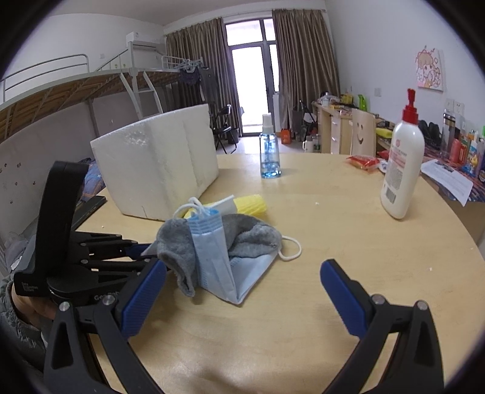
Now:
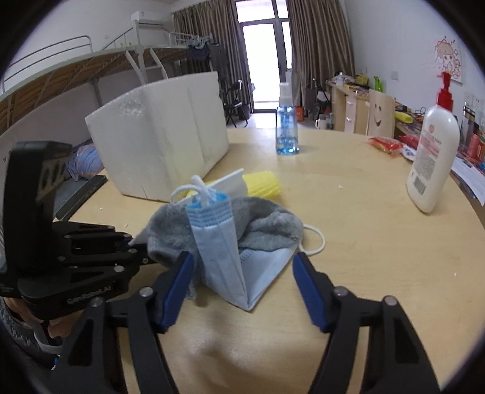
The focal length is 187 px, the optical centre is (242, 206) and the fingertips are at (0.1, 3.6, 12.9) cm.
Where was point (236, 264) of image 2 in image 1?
[226, 264]
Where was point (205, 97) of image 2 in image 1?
[198, 128]
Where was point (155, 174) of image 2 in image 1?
[156, 196]
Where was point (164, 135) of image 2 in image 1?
[164, 162]
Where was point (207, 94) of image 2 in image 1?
[199, 125]
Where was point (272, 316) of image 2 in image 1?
[258, 309]
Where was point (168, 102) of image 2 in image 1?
[168, 134]
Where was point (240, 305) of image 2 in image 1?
[230, 299]
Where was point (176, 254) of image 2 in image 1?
[179, 257]
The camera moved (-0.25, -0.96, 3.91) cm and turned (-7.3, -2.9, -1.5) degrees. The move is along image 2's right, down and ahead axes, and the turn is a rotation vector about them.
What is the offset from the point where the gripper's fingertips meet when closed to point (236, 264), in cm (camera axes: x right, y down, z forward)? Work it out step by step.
Match in image 1: (226, 264)
Lens distortion: small
Without the rotation = (226, 264) rotated by (7.3, 2.9, 1.5) degrees = (235, 238)
Parallax in y = 238 - 264 = -26 px
Pixels from centre = 238 - 206 = 32 px
Depth = (focal length * move down - pixels from centre * move ahead) / parallax = (187 * (-0.96) - 32 * 3.91) / (-26) = (-179.52 - 125.12) / (-26) = -304.64 / (-26) = 11.7 cm
Right of the camera ≈ -0.4 cm
Down from the camera ≈ 3.8 cm
From the fingertips = (right, down, depth) - fingertips = (-0.4, 3.8, 11.7) - (0.1, 3.6, 12.9) = (-0.5, 0.2, -1.2) cm
Would the fingertips close on that exact spot? yes
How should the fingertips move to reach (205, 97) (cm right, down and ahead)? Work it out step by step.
Match in image 1: (198, 128)
Lens distortion: too large to triangulate
Depth ≈ 24.8 cm
Right of the camera ≈ -5.7 cm
Down from the camera ≈ -16.8 cm
From the fingertips = (right, down, depth) - fingertips = (-5.7, -16.8, 24.8) - (0.1, 3.6, 12.9) = (-5.8, -20.4, 11.9) cm
Would the fingertips close on that exact spot? no
